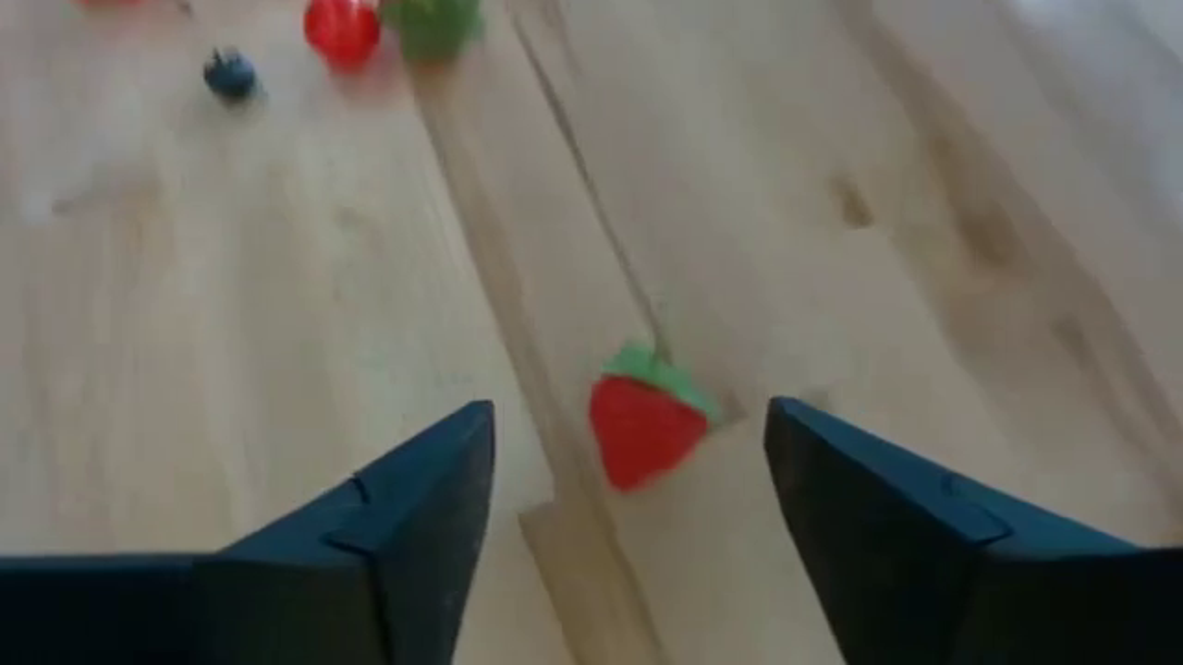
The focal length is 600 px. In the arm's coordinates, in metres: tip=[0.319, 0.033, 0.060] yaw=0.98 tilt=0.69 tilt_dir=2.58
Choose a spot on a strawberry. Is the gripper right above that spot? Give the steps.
Strawberry: pixel (644, 425)
Where the gripper would land: (626, 472)
Gap right in the image ≈ 0.004 m
Gap up in the image ≈ 0.011 m
Image right, in the arm's axes = (cos(yaw), sin(yaw)) = (cos(0.98), sin(0.98)) = (0.557, 0.830)
Image up, in the arm's axes = (-sin(yaw), cos(yaw)) = (-0.830, 0.557)
Move = gap right × image right + gap up × image up = 0.004 × (0.557, 0.830) + 0.011 × (-0.830, 0.557) = (-0.007, 0.009) m
Goal = tip + move = (0.319, 0.033) + (-0.007, 0.009) = (0.312, 0.042) m
Distance to move = √((-0.007)² + 0.009²) = 0.011 m
Lined up (within 0.02 m)? 0.011 < 0.02, so yes
